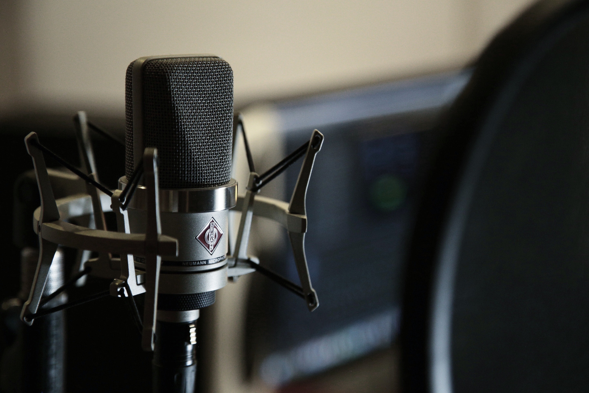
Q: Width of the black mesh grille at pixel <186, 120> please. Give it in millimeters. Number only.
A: 46
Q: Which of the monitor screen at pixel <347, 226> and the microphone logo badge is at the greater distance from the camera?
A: monitor screen
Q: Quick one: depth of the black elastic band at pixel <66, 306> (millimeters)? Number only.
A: 413
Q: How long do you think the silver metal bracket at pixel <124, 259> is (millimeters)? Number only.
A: 46
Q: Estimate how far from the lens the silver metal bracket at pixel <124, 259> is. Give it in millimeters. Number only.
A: 389
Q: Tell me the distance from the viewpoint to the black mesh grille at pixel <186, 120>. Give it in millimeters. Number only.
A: 406
